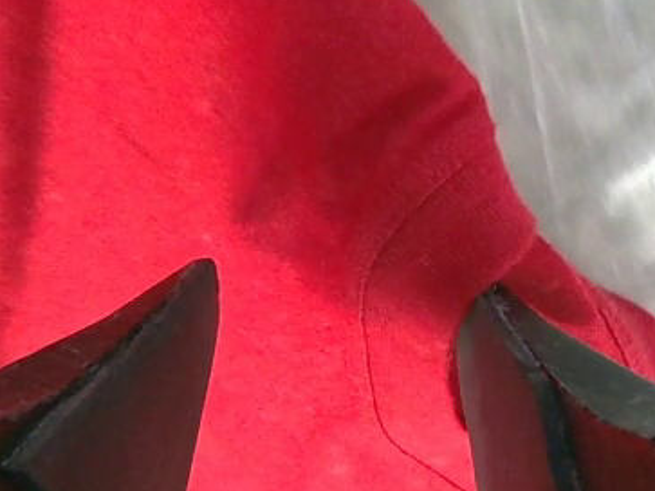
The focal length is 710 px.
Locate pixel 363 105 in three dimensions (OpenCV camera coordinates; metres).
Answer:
(0.007, -0.028, 0.138)

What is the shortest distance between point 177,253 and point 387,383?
0.202 ft

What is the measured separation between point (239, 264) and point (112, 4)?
65 mm

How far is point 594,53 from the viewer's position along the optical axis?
0.130 meters

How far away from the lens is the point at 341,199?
0.504ft

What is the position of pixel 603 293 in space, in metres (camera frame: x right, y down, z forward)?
(0.063, 0.011, 0.161)

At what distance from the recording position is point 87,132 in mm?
159

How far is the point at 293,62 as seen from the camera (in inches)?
5.45

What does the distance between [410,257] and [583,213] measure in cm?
3.9

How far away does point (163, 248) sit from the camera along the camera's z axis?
174 millimetres

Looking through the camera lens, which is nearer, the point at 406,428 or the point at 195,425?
the point at 195,425

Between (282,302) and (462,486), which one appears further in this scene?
(462,486)

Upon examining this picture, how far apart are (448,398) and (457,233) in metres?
0.050

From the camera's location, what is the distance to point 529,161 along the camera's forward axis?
5.74 inches

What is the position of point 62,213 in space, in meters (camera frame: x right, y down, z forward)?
(-0.064, -0.008, 0.174)

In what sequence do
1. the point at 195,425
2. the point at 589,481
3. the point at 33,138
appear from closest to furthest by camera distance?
the point at 589,481 → the point at 195,425 → the point at 33,138

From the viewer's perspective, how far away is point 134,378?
0.327 feet

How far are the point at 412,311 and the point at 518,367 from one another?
7.1cm

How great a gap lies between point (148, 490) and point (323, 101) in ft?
0.252

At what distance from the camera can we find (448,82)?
13.3cm

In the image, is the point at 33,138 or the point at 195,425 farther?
the point at 33,138

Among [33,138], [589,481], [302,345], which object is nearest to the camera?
[589,481]

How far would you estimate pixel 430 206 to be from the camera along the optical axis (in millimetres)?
145
